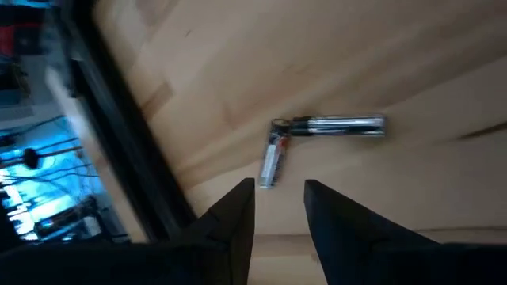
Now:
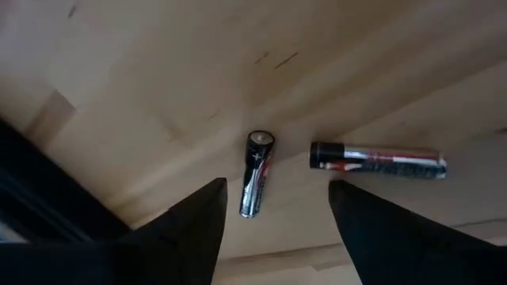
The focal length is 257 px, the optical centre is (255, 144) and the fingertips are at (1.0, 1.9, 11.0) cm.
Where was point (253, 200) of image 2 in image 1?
[269, 171]
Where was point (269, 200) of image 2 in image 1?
[285, 176]
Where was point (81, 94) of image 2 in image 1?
[180, 84]
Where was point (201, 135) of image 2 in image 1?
[243, 119]
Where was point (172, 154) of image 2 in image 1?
[222, 133]
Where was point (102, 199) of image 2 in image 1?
[171, 166]
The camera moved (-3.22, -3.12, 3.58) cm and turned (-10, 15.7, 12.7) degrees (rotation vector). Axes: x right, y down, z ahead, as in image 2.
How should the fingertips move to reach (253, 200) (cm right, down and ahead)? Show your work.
In image 1: (269, 171)
Lens distortion: small
Without the rotation = (269, 171) rotated by (10, -15.7, -12.7) degrees = (199, 130)
Disparity in y = 130 - 200 = -70 px
Pixels from centre = 130 - 144 = -14 px
Depth = (focal length × move down - pixels from centre × move ahead) / disparity = (257 × (-3.12) - (-14) × 3.58) / (-70) = (-801.84 - (-50.12)) / (-70) = -751.72 / (-70) = 10.7 cm
Right of the camera = (x - centre x) × depth / focal length = (253 - 255) × 10.7 / 257 = -0.1 cm
Down from the camera = (y - centre y) × depth / focal length = (200 - 144) × 10.7 / 257 = 2.3 cm
Offset = (right, down, depth) - fingertips = (-0.1, 2.3, 10.7) - (1.0, 1.9, 11.0) = (-1.1, 0.4, -0.3) cm
Between the fingers? yes
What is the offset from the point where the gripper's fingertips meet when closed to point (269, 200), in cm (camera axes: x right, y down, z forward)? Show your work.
In image 1: (285, 176)
Lens distortion: small
Without the rotation = (285, 176) rotated by (10, -15.7, -12.7) degrees = (216, 132)
Disparity in y = 132 - 200 = -68 px
Pixels from centre = 132 - 144 = -12 px
Depth = (focal length × move down - pixels from centre × move ahead) / disparity = (257 × (-3.12) - (-12) × 3.58) / (-68) = (-801.84 - (-42.96)) / (-68) = -758.88 / (-68) = 11.2 cm
Right of the camera = (x - centre x) × depth / focal length = (269 - 255) × 11.2 / 257 = 0.6 cm
Down from the camera = (y - centre y) × depth / focal length = (200 - 144) × 11.2 / 257 = 2.4 cm
Offset = (right, down, depth) - fingertips = (0.6, 2.4, 11.2) - (1.0, 1.9, 11.0) = (-0.4, 0.5, 0.2) cm
Between the fingers? yes
